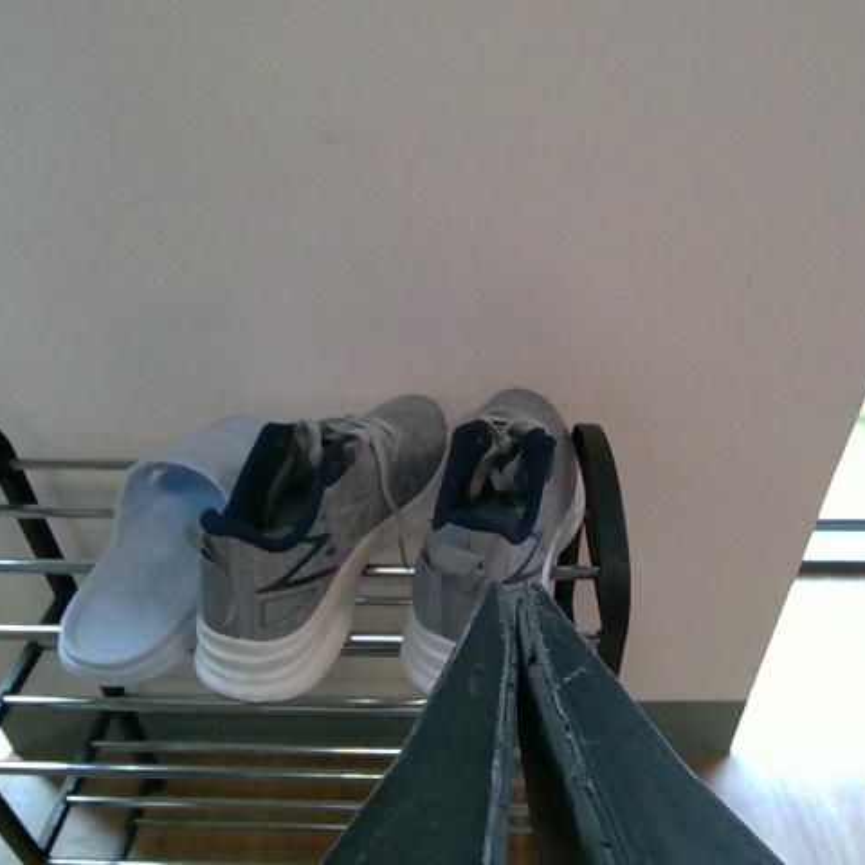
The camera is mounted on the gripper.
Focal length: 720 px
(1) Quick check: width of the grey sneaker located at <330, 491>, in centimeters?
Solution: Something like 9.3 cm.
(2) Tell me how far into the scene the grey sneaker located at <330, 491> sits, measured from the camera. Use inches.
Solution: That's 16.2 in.
